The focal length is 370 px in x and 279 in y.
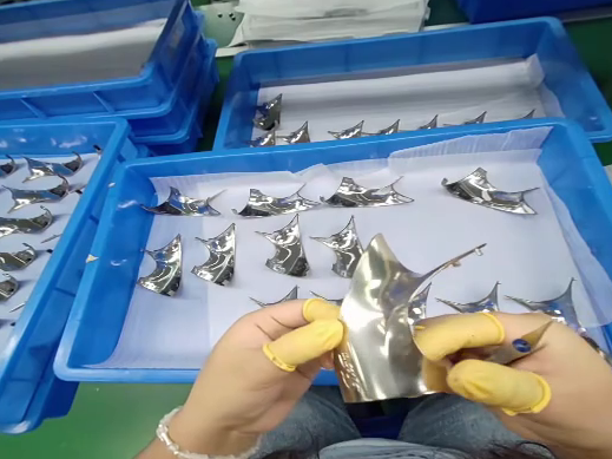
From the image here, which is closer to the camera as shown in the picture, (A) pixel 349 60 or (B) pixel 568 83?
(B) pixel 568 83

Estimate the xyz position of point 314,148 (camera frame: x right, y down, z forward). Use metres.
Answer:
(0.007, -0.134, 0.502)

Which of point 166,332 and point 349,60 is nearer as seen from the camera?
point 166,332

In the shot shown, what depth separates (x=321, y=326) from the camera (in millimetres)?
167

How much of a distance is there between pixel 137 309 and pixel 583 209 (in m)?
0.52

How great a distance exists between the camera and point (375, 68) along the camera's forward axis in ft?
2.62

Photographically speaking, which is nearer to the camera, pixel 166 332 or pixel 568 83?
pixel 166 332

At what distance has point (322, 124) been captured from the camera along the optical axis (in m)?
0.71

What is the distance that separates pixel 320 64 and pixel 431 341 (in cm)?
79.5

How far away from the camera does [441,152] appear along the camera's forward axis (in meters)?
0.49

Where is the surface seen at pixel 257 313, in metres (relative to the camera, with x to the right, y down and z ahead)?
(-0.029, 0.066, 0.206)

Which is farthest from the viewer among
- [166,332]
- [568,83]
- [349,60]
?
[349,60]

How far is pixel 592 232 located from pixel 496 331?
0.32 metres

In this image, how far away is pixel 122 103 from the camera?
57.9 cm

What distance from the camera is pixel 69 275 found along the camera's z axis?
425 mm

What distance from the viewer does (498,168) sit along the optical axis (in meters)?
0.51

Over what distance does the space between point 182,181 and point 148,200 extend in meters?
0.07

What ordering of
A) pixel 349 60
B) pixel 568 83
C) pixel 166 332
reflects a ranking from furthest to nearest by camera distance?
1. pixel 349 60
2. pixel 568 83
3. pixel 166 332

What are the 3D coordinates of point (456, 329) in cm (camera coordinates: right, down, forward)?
(6.5, 5.9, 16.0)

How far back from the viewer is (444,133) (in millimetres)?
480

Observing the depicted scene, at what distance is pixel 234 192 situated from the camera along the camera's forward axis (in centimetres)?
53.2

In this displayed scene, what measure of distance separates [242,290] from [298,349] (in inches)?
10.97

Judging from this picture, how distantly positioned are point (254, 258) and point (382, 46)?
60.7cm
